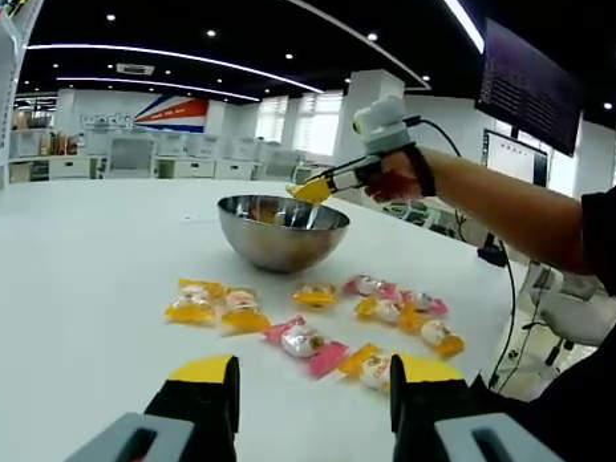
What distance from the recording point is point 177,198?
2.503ft

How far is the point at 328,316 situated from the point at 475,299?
0.28 metres

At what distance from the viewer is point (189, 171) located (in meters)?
2.35

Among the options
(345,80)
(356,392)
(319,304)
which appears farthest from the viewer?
(345,80)

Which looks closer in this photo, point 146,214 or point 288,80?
point 146,214

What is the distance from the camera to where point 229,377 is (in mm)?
89

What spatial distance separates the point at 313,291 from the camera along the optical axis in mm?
333

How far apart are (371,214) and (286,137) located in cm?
559.3

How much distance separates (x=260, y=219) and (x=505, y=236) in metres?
0.38

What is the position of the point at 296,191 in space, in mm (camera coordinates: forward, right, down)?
(404, -16, -57)

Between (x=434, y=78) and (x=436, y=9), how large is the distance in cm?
209.9

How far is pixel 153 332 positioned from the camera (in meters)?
0.23

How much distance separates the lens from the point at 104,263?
321mm

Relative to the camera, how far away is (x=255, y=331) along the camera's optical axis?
10.55 inches

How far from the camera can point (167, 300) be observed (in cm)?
28.5

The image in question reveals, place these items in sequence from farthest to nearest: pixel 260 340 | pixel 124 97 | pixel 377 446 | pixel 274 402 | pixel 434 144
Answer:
pixel 124 97
pixel 434 144
pixel 260 340
pixel 274 402
pixel 377 446

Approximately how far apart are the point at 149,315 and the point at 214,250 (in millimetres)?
208

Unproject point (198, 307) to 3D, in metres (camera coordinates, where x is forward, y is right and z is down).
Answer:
(0.266, -0.113, 0.079)

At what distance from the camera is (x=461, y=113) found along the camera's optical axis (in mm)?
4212

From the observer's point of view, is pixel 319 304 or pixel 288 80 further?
pixel 288 80

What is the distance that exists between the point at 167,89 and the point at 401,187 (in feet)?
24.27

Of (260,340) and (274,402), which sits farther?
(260,340)

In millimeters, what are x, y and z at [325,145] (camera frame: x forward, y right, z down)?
(5717, 373, -1802)
